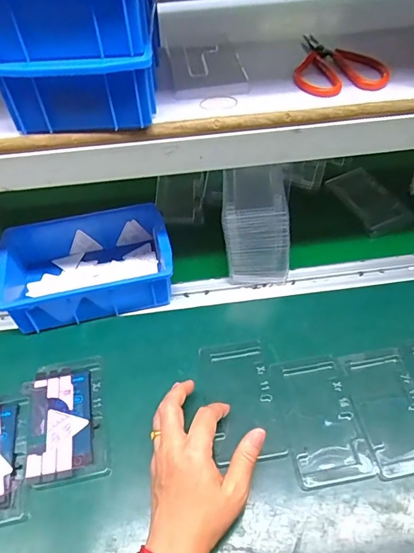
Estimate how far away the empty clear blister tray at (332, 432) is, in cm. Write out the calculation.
Edges: (305, 359), (341, 483)
Actual size across the view ≈ 13.3 cm
Apparent size = √((341 − 305)² + (483 − 359)²) = 129 px
Focal length ≈ 420 px
Distance from the camera = focal length × actual size ÷ apparent size = 420 × 13.3 ÷ 129 = 43.3 cm
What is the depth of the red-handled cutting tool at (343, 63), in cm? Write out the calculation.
Edges: (301, 46), (389, 78)
Actual size across the view ≈ 9.7 cm
Apparent size = √((389 − 301)² + (78 − 46)²) = 94 px
Distance from the camera = focal length × actual size ÷ apparent size = 420 × 9.7 ÷ 94 = 43.3 cm
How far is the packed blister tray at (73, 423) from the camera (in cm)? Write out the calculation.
Edges: (63, 364), (63, 485)
Actual size across the view ≈ 12.7 cm
Apparent size = 485 − 364 = 121 px
Distance from the camera = focal length × actual size ÷ apparent size = 420 × 12.7 ÷ 121 = 44.1 cm
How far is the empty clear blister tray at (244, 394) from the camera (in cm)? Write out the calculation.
Edges: (240, 343), (260, 459)
Actual size across the view ≈ 12.6 cm
Apparent size = √((260 − 240)² + (459 − 343)²) = 118 px
Distance from the camera = focal length × actual size ÷ apparent size = 420 × 12.6 ÷ 118 = 44.8 cm
